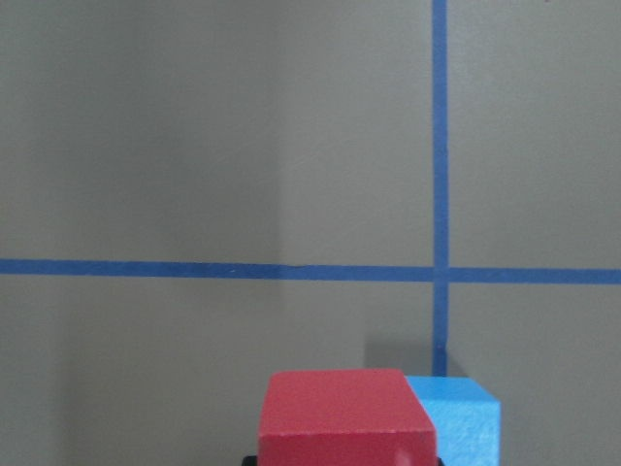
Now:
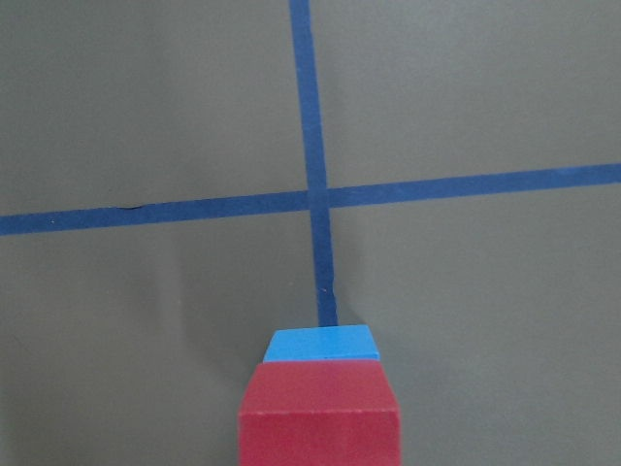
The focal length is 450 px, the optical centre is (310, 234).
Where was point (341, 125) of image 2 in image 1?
[463, 220]
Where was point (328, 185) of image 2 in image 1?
[449, 265]
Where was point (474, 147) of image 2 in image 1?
[564, 247]
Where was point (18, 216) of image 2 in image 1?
[206, 264]
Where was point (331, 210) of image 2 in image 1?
[450, 284]
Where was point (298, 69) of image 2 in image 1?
[434, 175]
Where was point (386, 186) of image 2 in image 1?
[494, 270]
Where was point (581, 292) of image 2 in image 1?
out of view
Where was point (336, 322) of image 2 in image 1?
[446, 374]
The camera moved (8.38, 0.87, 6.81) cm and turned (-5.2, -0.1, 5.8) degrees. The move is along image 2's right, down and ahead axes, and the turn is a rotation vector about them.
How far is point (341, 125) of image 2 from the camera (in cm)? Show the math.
Same point in image 1: (463, 220)
Lens distortion: small
With the camera's turn undone = (463, 220) rotated by (5.2, 0.1, -5.8) degrees = (461, 163)
Shift in x = 461 − 341 = 120 px
Pixels from centre = 461 − 310 = 151 px
Depth = (focal length × move right − pixels from centre × move ahead) / shift = (450 × 8.38 − 151 × 6.81) / 120 = (3771 − 1028.31) / 120 = 2742.69 / 120 = 22.9 cm
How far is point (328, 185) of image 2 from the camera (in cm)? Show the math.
Same point in image 1: (449, 265)
Lens distortion: small
With the camera's turn undone = (449, 265) rotated by (5.2, 0.1, -5.8) degrees = (450, 210)
Shift in x = 450 − 328 = 122 px
Pixels from centre = 450 − 310 = 140 px
Depth = (focal length × move right − pixels from centre × move ahead) / shift = (450 × 8.38 − 140 × 6.81) / 122 = (3771 − 953.4) / 122 = 2817.6 / 122 = 23.1 cm
